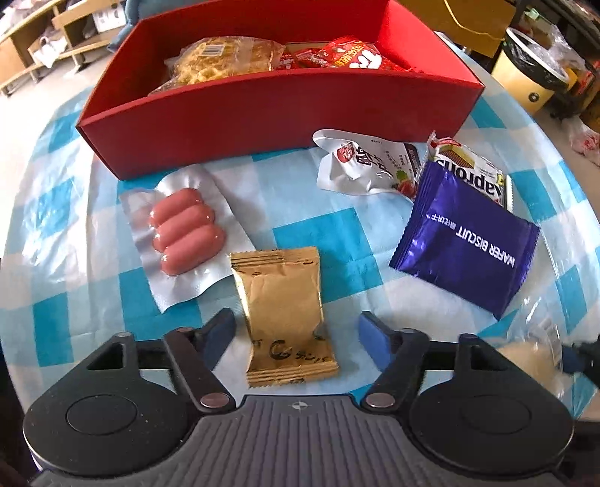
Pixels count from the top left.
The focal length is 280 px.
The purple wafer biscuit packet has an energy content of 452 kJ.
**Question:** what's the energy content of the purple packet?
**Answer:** 452 kJ

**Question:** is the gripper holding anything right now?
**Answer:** nothing, jaws are open

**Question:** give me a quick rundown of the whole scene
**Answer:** An open red box with some packaged snacks inside sits at the back of a table. In front of it are a pack of small sausages, a gold packet, a purple wafer biscuit packet and a few other wrapped items. A black two-jaw gripper reaches in from the bottom edge.

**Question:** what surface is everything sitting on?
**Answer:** A table covered with a blue and white checked cloth.

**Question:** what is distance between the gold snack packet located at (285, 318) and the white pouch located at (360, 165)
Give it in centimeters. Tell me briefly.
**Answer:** Estimated: 10.5 cm.

